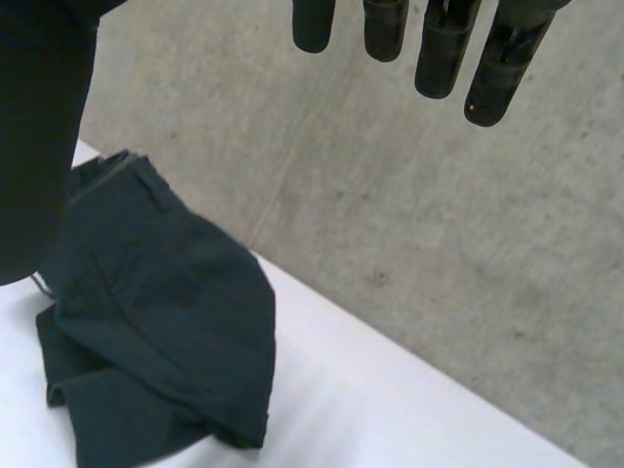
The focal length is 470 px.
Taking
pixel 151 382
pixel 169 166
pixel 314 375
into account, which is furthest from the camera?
pixel 169 166

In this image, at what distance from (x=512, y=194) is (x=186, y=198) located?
1.681 feet

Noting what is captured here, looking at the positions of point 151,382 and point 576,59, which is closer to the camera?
point 151,382

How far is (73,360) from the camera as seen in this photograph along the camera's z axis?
0.368 m

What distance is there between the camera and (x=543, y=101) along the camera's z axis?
0.584 meters

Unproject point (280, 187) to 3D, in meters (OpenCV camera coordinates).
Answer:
(-0.051, -0.073, 0.728)

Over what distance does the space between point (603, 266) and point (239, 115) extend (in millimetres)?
551

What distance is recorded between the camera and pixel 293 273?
74.1cm

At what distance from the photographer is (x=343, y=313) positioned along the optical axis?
0.708m

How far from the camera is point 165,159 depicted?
2.611 ft

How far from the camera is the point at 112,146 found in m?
0.832

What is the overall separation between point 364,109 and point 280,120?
0.133 metres

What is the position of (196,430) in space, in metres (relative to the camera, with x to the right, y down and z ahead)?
(-0.098, 0.167, 0.389)

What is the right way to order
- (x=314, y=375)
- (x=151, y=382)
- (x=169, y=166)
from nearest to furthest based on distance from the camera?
1. (x=151, y=382)
2. (x=314, y=375)
3. (x=169, y=166)

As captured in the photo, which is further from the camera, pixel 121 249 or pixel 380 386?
pixel 380 386

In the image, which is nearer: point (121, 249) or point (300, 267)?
point (121, 249)

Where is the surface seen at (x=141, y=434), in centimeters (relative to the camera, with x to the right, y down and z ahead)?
(-13.1, 15.4, 35.0)

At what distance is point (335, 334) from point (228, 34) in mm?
487

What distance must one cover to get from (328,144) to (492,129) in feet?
0.742

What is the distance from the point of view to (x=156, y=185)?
416mm

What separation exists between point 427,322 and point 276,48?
1.525ft

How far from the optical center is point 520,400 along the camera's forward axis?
65.2 centimetres

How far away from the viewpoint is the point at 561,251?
0.605 m
